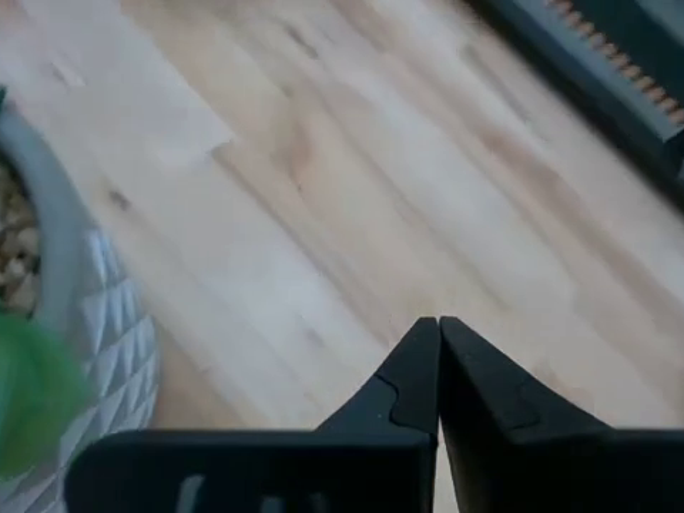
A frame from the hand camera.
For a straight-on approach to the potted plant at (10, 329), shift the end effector 8 centimetres to the left and 2 centimetres up.
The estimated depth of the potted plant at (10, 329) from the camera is 8 centimetres.
